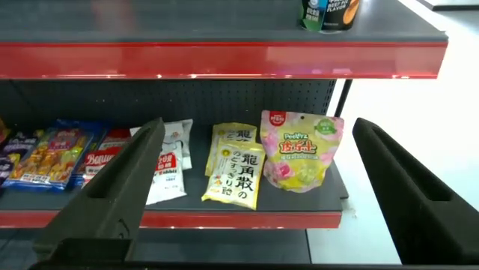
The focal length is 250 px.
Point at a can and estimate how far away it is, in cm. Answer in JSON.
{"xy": [328, 15], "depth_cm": 25.6}
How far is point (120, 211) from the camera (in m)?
0.077
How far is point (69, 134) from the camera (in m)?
0.709
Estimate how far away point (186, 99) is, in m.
0.709
